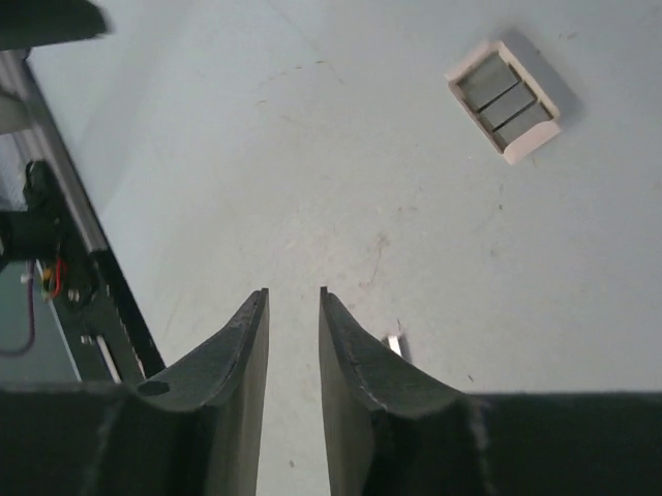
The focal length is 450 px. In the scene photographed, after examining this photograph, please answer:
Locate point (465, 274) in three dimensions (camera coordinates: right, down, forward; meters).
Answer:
(0.080, 0.016, 0.275)

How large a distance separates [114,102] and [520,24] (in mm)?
396

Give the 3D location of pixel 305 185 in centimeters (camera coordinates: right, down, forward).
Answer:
(-2.0, -4.7, 33.3)

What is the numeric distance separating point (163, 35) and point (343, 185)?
248 millimetres

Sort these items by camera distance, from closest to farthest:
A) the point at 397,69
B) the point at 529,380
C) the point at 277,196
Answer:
the point at 529,380 < the point at 397,69 < the point at 277,196

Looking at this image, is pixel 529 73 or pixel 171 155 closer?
pixel 529 73

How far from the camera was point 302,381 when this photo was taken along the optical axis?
34.4cm

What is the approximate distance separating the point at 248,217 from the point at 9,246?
29.9 cm

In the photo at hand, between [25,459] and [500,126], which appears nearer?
[25,459]

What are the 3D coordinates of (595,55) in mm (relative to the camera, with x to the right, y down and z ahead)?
(133, -97, 234)

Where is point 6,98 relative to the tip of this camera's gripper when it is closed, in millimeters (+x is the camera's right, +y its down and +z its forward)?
(-108, -73, 7)

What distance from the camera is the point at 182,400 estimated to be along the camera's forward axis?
6.5cm

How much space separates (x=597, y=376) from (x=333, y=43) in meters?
0.26

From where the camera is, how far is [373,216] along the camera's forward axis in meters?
0.30

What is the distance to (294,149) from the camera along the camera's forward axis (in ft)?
1.11

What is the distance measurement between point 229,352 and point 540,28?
9.75 inches

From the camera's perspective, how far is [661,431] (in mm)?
34

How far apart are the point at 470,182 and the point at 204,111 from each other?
9.46 inches

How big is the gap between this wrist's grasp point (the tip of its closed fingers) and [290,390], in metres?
0.23

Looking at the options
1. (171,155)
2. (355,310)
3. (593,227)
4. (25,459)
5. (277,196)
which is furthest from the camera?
(171,155)

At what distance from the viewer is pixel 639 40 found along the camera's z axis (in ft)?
0.73

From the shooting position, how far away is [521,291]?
25.9 centimetres

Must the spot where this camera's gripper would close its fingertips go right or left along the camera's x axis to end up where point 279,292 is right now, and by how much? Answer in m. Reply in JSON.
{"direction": "left", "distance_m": 0.028}

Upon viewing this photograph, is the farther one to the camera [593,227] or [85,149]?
[85,149]

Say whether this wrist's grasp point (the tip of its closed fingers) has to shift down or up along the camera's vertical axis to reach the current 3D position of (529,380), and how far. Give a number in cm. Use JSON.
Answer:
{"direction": "down", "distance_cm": 5.8}

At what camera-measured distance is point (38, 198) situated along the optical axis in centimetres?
52.6

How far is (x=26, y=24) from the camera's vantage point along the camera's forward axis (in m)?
0.22
